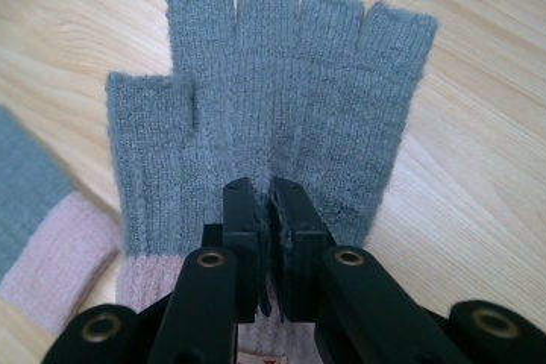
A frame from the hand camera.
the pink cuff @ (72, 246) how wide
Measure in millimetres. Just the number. 51
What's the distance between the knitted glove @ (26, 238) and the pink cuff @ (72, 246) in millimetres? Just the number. 32
